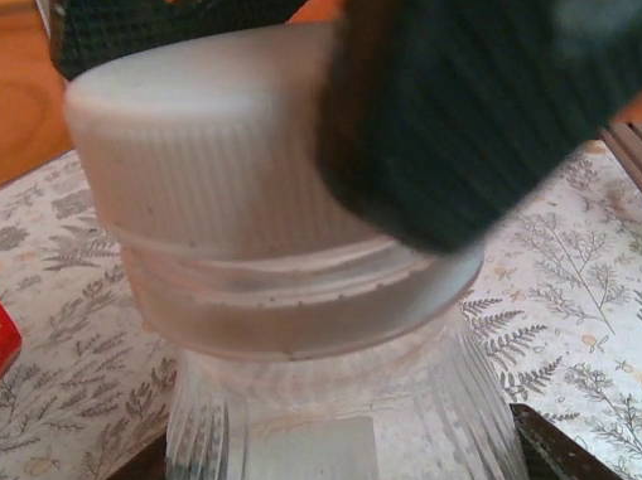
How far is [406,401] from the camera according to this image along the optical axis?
0.071 m

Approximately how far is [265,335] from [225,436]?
0.064ft

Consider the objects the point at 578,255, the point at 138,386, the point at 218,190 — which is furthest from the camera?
the point at 578,255

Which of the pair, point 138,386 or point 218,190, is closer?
point 218,190

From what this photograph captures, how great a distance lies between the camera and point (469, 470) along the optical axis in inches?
2.77

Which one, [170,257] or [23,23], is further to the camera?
[23,23]

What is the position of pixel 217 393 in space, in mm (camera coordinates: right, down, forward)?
(-15, 23, 73)

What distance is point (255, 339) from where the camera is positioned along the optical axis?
0.065m

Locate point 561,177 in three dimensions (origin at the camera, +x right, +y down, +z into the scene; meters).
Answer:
(0.254, -0.067, 0.505)

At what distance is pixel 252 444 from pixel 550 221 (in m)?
0.416

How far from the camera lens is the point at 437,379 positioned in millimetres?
73

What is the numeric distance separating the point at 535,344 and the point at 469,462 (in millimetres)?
249

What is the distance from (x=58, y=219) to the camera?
515 millimetres

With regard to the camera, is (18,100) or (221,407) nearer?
(221,407)

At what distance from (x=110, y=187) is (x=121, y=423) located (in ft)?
0.818

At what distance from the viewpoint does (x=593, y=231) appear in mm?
402

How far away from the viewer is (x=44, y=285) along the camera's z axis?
407mm

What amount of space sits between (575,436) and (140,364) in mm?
254

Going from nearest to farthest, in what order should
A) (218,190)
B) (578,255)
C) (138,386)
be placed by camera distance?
(218,190)
(138,386)
(578,255)

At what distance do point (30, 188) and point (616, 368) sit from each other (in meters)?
0.622

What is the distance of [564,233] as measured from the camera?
0.402 metres

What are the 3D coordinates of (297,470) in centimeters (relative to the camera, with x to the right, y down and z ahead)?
(-0.3, 3.2, 6.8)

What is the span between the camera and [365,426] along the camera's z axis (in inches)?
2.72
